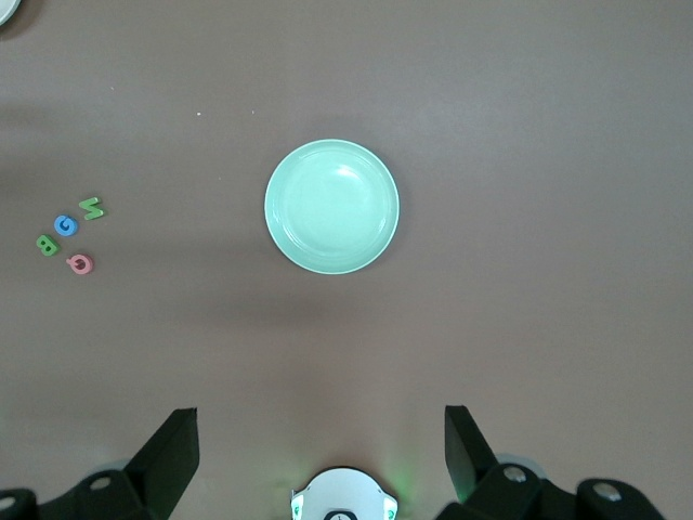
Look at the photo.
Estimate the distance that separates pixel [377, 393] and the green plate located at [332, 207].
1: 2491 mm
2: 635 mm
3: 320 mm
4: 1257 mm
3: 320 mm
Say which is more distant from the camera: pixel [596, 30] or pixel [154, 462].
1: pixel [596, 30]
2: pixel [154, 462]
1: pixel [596, 30]
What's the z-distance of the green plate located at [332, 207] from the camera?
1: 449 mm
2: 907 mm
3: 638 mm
3: 638 mm
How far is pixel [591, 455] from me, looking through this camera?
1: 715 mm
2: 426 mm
1: 715 mm
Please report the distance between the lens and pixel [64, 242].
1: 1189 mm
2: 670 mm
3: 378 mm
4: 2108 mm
2: 670 mm
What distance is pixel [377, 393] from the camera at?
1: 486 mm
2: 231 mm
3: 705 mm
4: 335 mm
3: 705 mm
